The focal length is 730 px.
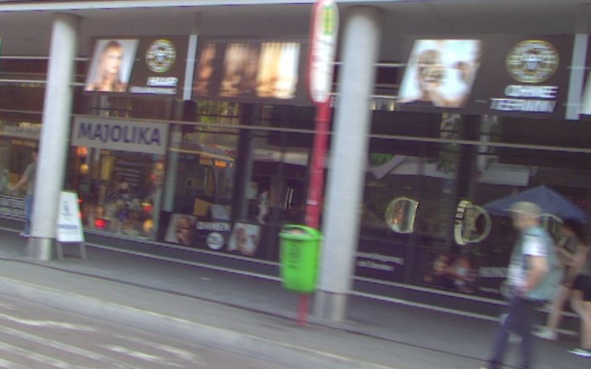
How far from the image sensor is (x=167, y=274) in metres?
11.8

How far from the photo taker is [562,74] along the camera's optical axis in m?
8.28

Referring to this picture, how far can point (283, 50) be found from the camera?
9857mm

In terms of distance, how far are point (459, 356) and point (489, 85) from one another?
2974 millimetres

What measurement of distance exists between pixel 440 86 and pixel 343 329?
301 centimetres

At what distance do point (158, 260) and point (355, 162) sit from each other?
20.8 ft

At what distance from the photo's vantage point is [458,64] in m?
8.80

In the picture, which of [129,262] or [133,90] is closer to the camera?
[133,90]

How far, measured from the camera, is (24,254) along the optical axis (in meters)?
12.1

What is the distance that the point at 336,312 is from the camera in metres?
9.15

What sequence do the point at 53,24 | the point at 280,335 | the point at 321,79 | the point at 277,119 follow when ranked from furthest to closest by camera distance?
the point at 277,119, the point at 53,24, the point at 321,79, the point at 280,335

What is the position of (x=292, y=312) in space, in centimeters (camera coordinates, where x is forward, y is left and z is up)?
(964, 6, -162)

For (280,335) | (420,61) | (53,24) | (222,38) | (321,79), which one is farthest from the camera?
(53,24)

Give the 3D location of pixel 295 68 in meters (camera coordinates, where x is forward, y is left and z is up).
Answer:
(9.74, 0.02, 1.46)

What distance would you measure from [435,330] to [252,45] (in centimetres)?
439

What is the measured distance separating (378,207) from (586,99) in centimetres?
1081

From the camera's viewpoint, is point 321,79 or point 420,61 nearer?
point 321,79

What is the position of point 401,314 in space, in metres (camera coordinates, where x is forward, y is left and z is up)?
(10.74, -1.52, -1.82)

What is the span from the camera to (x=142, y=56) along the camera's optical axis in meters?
10.8

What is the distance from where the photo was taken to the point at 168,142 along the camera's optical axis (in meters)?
14.4

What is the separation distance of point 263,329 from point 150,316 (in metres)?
1.21

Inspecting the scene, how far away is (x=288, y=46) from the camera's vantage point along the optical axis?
32.2 feet

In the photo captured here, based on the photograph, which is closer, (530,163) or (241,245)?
(241,245)
